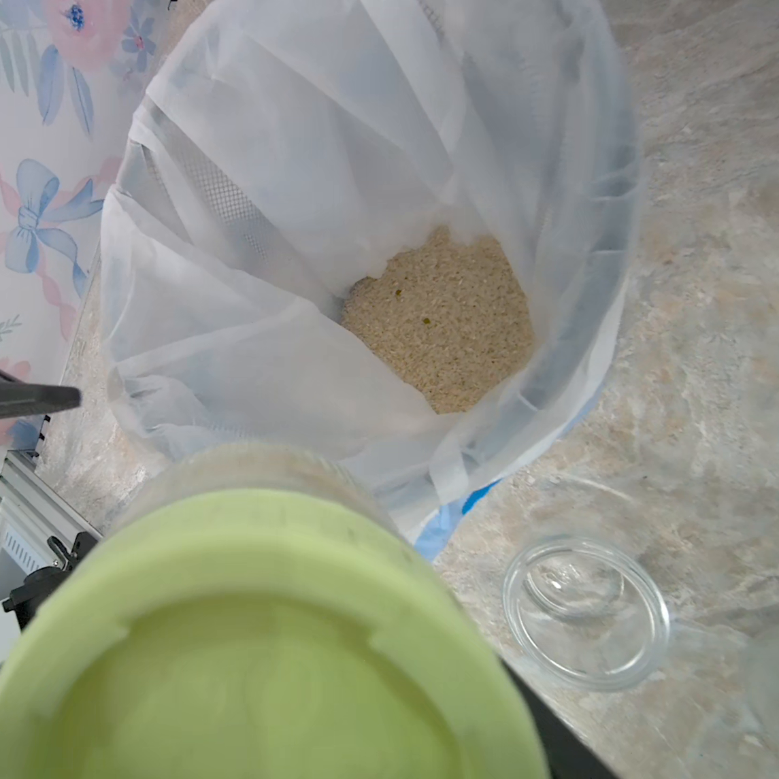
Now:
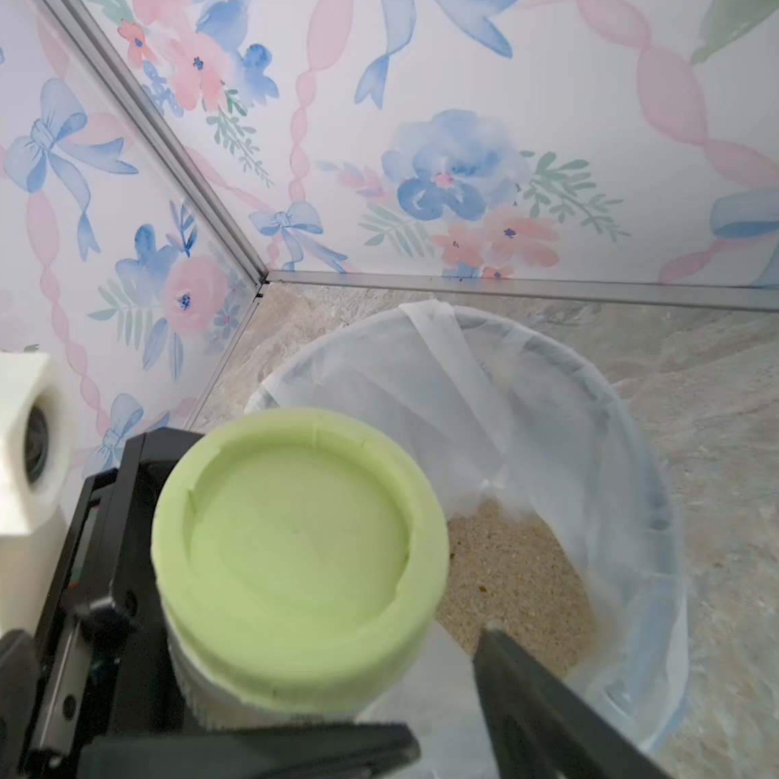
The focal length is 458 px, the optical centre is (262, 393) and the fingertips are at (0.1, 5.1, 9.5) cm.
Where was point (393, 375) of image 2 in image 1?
[311, 48]
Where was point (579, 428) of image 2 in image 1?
[545, 87]
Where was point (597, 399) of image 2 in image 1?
[573, 22]
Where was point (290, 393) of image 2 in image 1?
[183, 100]
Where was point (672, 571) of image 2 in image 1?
[619, 247]
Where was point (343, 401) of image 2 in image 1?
[252, 104]
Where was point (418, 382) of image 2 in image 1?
[343, 54]
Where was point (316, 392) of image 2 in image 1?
[215, 93]
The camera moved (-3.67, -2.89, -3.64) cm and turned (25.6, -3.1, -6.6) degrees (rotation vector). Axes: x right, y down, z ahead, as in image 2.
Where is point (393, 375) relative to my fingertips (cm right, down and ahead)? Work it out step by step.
Match in image 1: (311, 48)
Lens distortion: small, but non-square pixels can throw off triangulation
Depth ≈ 29.9 cm
Right of the camera = (x − centre x) × depth ÷ focal length = (393 − 262) × 29.9 ÷ 458 = 8.6 cm
Down from the camera = (y − centre y) × depth ÷ focal length = (375 − 393) × 29.9 ÷ 458 = -1.2 cm
From the fingertips = (right, down, depth) − fingertips = (8.6, -1.2, 29.9) − (0.1, 5.1, 9.5) = (8.5, -6.3, 20.4) cm
Is that point where the fingertips would close? no
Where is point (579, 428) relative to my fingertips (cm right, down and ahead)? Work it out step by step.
Match in image 1: (545, 87)
Lens distortion: small, but non-square pixels can throw off triangulation
Depth ≈ 24.3 cm
Right of the camera ≈ 16.9 cm
Down from the camera ≈ 1.7 cm
From the fingertips = (right, down, depth) − fingertips = (16.9, 1.7, 24.3) − (0.1, 5.1, 9.5) = (16.8, -3.4, 14.8) cm
Is that point where the fingertips would close? no
